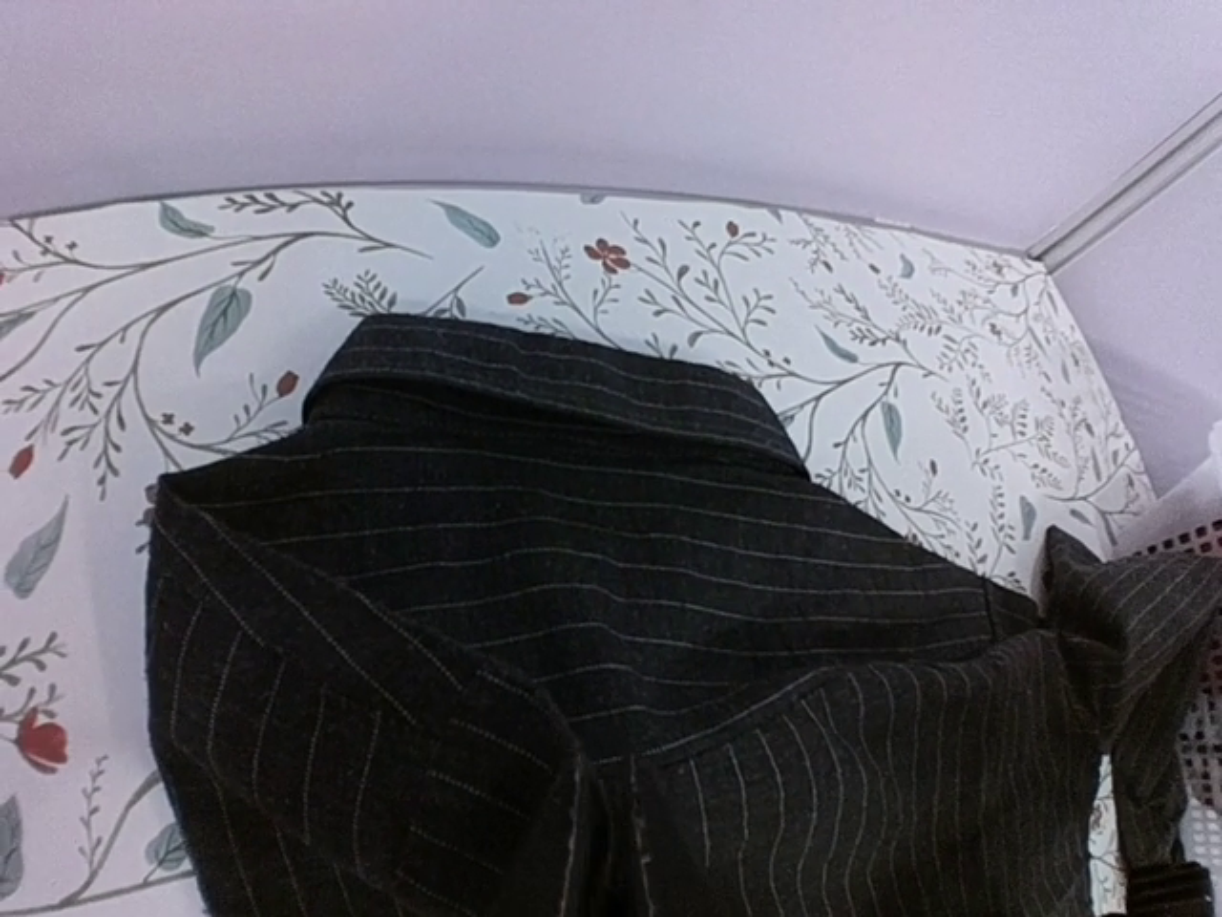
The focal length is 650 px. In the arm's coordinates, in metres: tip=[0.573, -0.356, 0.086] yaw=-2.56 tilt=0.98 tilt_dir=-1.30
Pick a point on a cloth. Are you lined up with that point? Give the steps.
Cloth: at (524, 639)
Spot straight below the gripper: (519, 770)
Gap right in the picture ≈ 0.004 m
Gap up in the picture ≈ 0.033 m
Picture right, in the arm's axes = (cos(yaw), sin(yaw)) = (cos(-2.56), sin(-2.56)) = (-0.836, -0.549)
Picture up, in the arm's axes = (-sin(yaw), cos(yaw)) = (0.549, -0.836)
Move = gap right × picture right + gap up × picture up = 0.004 × (-0.836, -0.549) + 0.033 × (0.549, -0.836) = (0.015, -0.030) m
Goal = tip + move = (0.573, -0.356) + (0.015, -0.030) = (0.588, -0.386) m
Distance to move = √(0.015² + (-0.030)²) = 0.034 m
Lined up (within 0.02 m)? 0.034 ≥ 0.02, so no
